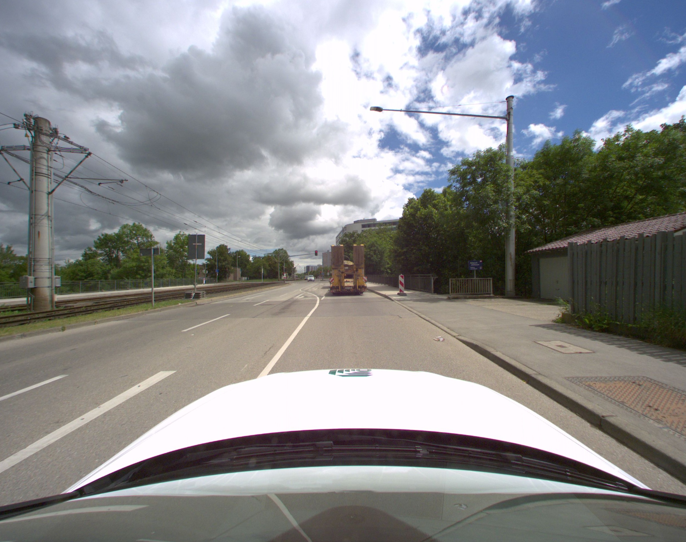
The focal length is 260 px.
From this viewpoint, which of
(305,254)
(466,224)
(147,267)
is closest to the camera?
(466,224)

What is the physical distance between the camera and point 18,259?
4736cm

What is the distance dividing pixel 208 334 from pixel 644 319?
9.37 m

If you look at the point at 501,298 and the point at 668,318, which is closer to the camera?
the point at 668,318

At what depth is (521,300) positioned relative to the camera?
12.6 m

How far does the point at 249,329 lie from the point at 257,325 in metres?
0.53

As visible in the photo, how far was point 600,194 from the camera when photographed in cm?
1695

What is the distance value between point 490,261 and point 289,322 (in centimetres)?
1248

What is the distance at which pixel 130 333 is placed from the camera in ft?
24.0

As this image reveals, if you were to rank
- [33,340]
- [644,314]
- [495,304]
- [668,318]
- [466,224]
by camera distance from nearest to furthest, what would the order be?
1. [668,318]
2. [644,314]
3. [33,340]
4. [495,304]
5. [466,224]

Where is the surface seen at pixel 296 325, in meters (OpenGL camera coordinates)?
(-1.37, -1.60, -7.78)

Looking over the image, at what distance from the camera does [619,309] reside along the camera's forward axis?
5426mm

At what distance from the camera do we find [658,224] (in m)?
9.66

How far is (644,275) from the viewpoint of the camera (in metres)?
4.91

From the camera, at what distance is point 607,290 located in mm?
5641

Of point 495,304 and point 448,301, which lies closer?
point 495,304

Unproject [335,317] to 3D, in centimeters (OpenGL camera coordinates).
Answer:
(-27, -161, -925)

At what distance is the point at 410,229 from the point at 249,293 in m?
15.4

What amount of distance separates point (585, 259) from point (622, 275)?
96cm

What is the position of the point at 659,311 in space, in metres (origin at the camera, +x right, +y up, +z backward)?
(5.53, -0.71, -4.49)

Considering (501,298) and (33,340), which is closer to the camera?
(33,340)

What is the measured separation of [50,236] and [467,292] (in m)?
20.3

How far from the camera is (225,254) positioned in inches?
2642
